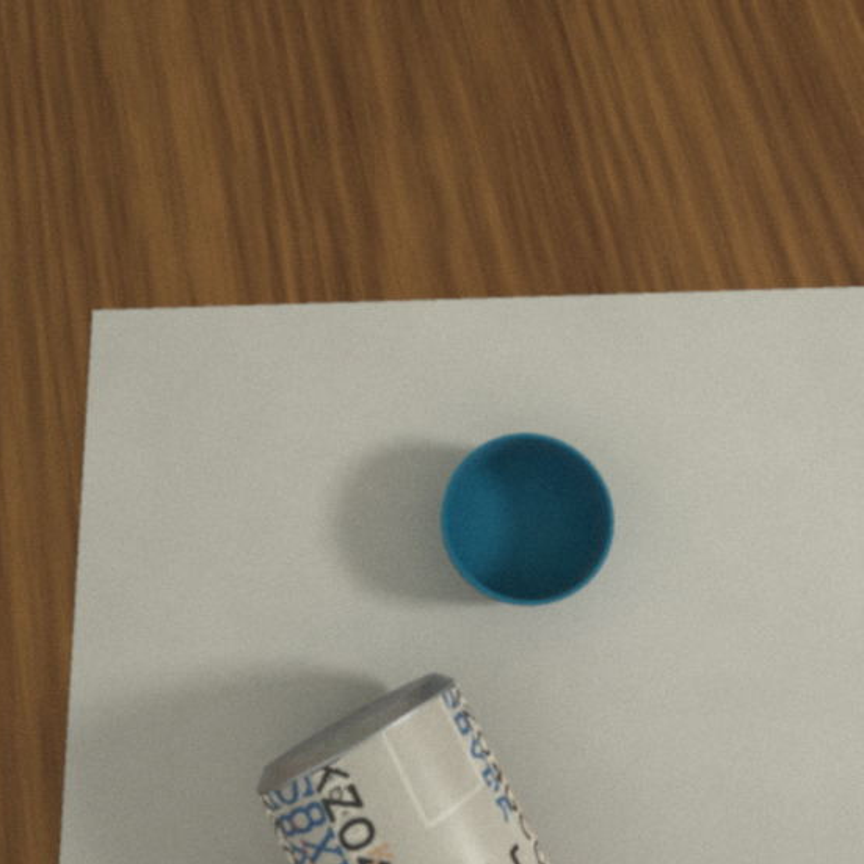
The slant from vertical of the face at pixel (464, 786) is 48°.
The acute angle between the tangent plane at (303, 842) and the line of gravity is 46°.
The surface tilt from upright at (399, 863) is 88°.
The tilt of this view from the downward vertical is 14°.
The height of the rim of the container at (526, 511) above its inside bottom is 2.4 centimeters.
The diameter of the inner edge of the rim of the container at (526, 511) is 5.4 centimeters.
